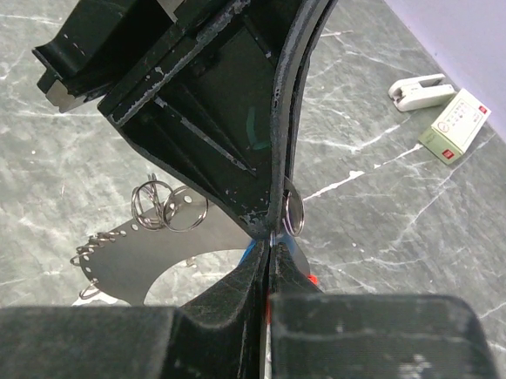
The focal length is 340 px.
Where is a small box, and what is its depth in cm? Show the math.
Location: (455, 126)
Opposite edges: (441, 114), (472, 141)
Size in pixels = sqrt((472 - 441)^2 + (141 - 114)^2) = 41 px
Real size ≈ 5.5 cm
Depth = focal length * real size / size in pixels = 340 * 5.5 / 41 = 45.6 cm
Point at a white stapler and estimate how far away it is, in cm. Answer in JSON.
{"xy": [421, 90], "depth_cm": 48.1}
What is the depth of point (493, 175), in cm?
49.1
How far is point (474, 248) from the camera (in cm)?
41.9
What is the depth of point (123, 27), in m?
0.095
